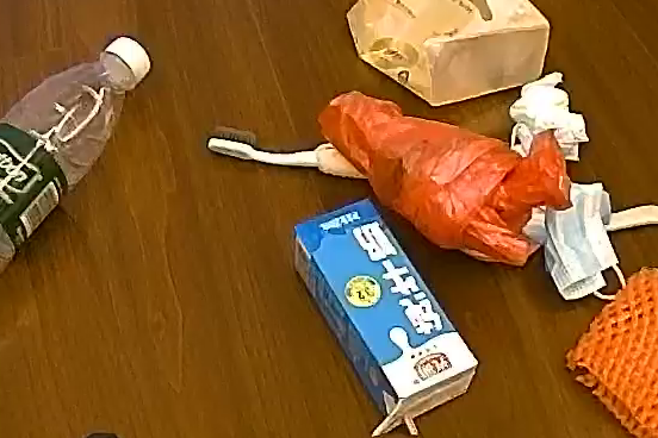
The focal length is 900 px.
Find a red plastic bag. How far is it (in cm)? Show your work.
Location: (449, 175)
Edge pixels: (342, 159), (557, 208)
Apparent span = √((557 - 342)² + (208 - 159)²) = 221 px
Physical span ≈ 13.2 cm
Distance = focal length · physical span / apparent span = 900 · 13.2 / 221 = 53.8 cm
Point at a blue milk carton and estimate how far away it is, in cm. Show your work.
Location: (384, 317)
Edge pixels: (336, 338), (433, 292)
Apparent span = √((433 - 336)² + (338 - 292)²) = 107 px
Physical span ≈ 5.9 cm
Distance = focal length · physical span / apparent span = 900 · 5.9 / 107 = 49.6 cm
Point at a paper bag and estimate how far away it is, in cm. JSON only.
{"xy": [449, 24], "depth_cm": 60.6}
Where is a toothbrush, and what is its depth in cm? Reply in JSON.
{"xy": [247, 149], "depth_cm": 57.3}
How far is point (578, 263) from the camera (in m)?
0.528
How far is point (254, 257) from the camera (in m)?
0.538
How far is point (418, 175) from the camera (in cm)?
49.6
